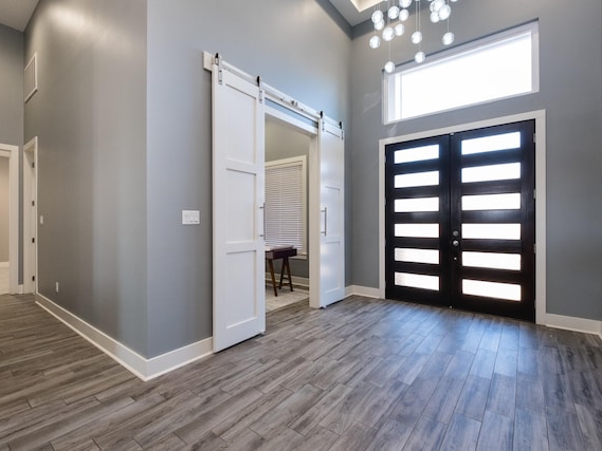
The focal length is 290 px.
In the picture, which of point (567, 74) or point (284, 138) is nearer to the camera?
point (567, 74)

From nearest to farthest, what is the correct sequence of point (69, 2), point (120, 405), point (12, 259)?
point (120, 405)
point (69, 2)
point (12, 259)

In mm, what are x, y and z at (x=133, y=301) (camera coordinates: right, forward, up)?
(-1385, 2387, -629)

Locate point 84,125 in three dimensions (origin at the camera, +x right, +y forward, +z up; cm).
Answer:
(-230, 304, 106)

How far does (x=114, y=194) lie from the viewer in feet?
8.53

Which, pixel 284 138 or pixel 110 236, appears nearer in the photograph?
pixel 110 236

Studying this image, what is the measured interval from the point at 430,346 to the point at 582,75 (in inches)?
134

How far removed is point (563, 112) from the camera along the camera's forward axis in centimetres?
337

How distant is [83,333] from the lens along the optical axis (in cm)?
308

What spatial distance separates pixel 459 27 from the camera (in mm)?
4023

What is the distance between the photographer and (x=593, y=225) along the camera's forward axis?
10.6ft

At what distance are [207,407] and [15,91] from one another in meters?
6.11

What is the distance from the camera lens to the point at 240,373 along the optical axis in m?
2.33

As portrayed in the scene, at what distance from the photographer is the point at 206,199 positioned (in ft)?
8.69

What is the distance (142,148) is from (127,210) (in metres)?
0.56

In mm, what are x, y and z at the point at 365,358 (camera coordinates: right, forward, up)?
(570, 2619, -1187)

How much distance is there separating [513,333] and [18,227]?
7361 millimetres

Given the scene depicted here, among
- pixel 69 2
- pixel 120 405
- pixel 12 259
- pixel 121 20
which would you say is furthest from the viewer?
pixel 12 259

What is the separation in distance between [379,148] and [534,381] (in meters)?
3.46

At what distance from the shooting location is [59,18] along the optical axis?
11.6 feet

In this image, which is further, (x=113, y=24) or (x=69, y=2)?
(x=69, y=2)

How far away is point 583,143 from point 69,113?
5.79 m

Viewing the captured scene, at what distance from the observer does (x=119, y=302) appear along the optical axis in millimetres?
2552
